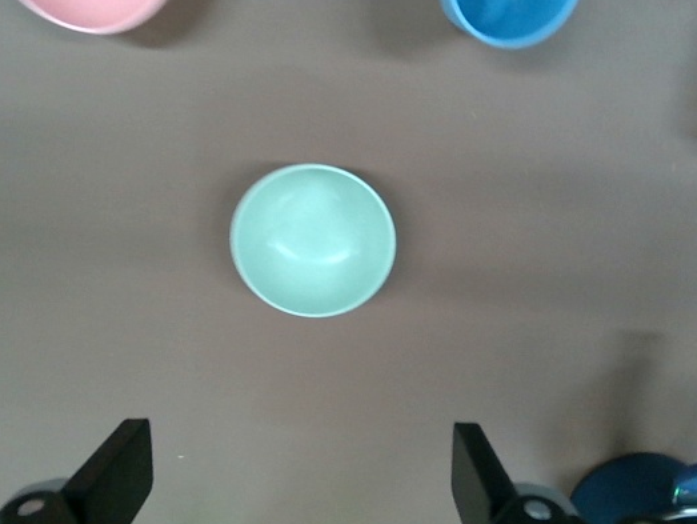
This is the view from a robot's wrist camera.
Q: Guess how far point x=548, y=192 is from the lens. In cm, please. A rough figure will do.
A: About 47 centimeters.
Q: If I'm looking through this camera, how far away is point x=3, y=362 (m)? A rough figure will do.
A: Close to 0.53 meters.
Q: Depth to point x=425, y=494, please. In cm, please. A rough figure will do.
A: I'd say 61 centimeters.
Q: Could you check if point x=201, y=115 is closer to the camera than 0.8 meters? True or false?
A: true
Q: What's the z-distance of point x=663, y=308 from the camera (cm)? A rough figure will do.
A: 52 centimeters from the camera.
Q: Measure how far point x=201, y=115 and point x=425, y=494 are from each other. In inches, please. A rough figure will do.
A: Approximately 19 inches.
